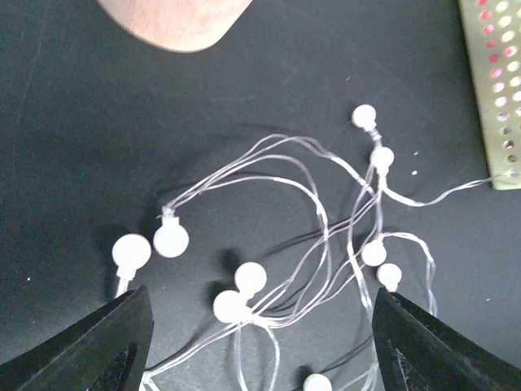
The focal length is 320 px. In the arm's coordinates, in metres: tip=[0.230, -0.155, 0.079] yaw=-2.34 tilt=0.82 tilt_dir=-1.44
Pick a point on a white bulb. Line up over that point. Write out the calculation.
White bulb: pixel (230, 309)
Where the gripper would land: (183, 284)
Gap right in the image ≈ 0.023 m
Gap up in the image ≈ -0.012 m
Image right, in the arm's axes = (cos(yaw), sin(yaw)) = (cos(-2.34), sin(-2.34)) = (-0.696, -0.718)
Image up, in the arm's axes = (-sin(yaw), cos(yaw)) = (0.718, -0.696)
Move = gap right × image right + gap up × image up = 0.023 × (-0.696, -0.718) + (-0.012) × (0.718, -0.696) = (-0.025, -0.008) m
Goal = tip + move = (0.230, -0.155) + (-0.025, -0.008) = (0.205, -0.163) m
Length of the move = √((-0.025)² + (-0.008)²) = 0.026 m
Already lined up (within 0.02 m)? 0.026 ≥ 0.02, so no
